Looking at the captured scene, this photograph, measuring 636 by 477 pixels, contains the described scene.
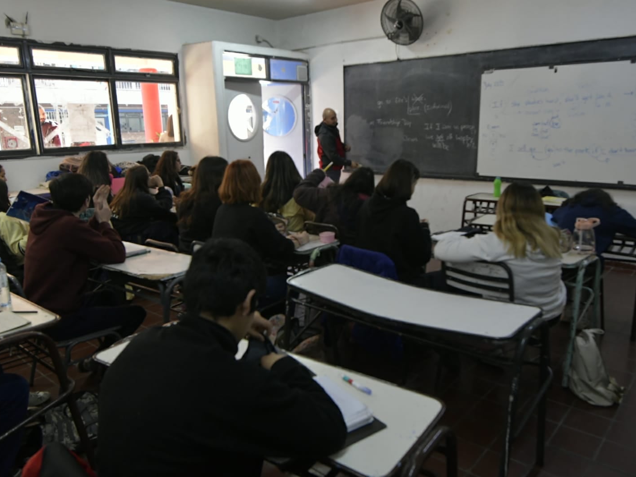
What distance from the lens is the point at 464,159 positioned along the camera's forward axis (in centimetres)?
564

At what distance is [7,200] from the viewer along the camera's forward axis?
314 cm

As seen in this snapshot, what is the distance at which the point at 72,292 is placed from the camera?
2346 millimetres

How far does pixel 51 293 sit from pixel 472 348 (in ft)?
6.36

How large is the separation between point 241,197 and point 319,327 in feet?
3.11

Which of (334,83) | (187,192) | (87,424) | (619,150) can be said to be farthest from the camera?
(334,83)

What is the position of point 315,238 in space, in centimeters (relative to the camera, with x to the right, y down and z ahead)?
(-1, 0, 315)

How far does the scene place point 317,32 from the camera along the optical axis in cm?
690

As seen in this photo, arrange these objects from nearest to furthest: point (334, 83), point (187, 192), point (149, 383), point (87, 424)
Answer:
1. point (149, 383)
2. point (87, 424)
3. point (187, 192)
4. point (334, 83)

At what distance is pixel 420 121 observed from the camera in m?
5.94

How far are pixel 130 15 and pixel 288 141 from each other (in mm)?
2707

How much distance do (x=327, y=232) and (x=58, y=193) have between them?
4.88ft

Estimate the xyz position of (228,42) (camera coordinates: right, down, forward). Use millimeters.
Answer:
(-1218, -2674, 6665)

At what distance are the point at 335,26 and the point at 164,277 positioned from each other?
536cm

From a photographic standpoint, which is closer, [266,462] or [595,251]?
[266,462]

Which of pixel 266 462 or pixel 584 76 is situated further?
pixel 584 76

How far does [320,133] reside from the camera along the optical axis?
6.00 meters

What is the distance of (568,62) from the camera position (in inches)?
186

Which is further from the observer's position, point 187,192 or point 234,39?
point 234,39

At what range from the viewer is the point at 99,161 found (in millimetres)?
4208

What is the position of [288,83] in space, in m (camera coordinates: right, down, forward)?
(-0.42, -2.19, 6.86)

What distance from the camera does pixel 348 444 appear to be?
112 cm

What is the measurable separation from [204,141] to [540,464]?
5462mm
